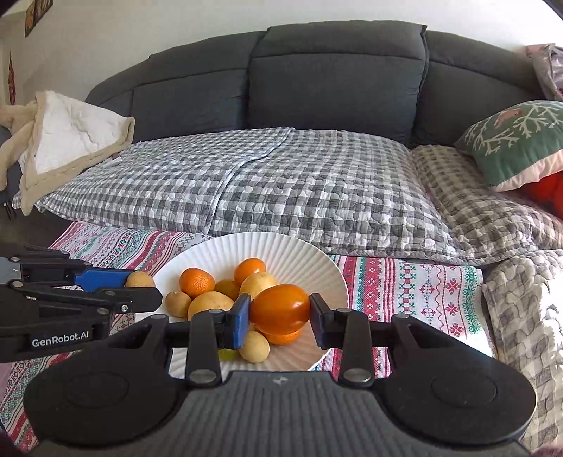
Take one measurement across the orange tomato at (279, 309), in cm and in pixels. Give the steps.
Actual size ≈ 2.7 cm
Endpoints: (279, 284), (279, 335)
Size in pixels = 335 − 284 = 51 px
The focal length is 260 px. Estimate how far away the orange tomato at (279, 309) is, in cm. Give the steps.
Depth = focal length × actual size ÷ size in pixels = 260 × 2.7 ÷ 51 = 13.8 cm
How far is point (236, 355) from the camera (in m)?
0.204
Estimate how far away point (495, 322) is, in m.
0.202
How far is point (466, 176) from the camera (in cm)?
42.0
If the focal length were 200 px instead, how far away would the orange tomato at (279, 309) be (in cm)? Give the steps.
Depth = focal length × actual size ÷ size in pixels = 200 × 2.7 ÷ 51 = 10.6 cm
